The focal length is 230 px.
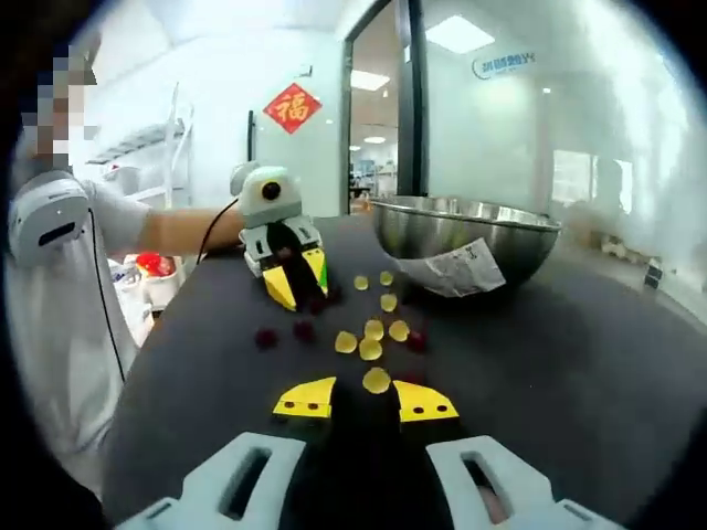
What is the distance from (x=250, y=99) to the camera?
1326 mm

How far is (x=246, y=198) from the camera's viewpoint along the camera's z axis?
0.24 meters

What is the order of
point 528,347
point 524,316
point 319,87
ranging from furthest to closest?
1. point 319,87
2. point 524,316
3. point 528,347

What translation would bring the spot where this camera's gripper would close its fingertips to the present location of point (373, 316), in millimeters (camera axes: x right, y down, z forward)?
(-2, -16, 67)

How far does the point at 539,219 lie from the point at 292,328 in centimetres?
27.7

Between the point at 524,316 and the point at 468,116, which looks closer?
the point at 524,316

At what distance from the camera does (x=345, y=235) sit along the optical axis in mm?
476

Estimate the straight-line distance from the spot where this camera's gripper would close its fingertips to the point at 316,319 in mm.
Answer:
79

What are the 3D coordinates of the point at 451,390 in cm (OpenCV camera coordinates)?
(5.2, 7.1, 11.7)

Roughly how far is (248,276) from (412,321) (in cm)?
20.4

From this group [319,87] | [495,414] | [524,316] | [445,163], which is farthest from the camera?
[319,87]

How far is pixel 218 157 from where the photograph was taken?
144.9 cm

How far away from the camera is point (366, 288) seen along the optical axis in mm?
245

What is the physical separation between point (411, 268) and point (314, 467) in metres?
0.16

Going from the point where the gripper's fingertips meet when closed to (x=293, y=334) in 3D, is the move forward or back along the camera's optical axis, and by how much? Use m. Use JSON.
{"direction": "forward", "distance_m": 0.039}

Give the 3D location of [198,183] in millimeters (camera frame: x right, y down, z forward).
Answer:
(-1362, -717, 1483)

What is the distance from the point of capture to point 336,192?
5.855 ft

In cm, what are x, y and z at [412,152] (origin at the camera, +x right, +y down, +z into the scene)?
(20.2, -47.5, 84.5)

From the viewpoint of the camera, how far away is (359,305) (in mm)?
213

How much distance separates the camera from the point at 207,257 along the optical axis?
13.27 inches

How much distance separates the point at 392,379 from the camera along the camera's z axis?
0.421 ft

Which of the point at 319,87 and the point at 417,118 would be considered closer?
the point at 417,118

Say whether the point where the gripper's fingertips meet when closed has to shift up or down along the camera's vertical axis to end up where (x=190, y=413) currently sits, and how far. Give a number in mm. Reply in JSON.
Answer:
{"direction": "down", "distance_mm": 23}

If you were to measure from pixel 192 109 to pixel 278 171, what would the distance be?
205.8 centimetres

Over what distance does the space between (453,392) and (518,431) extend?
48 mm

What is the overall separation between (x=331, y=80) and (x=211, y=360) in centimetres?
204.1

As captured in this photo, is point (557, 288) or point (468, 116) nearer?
point (557, 288)
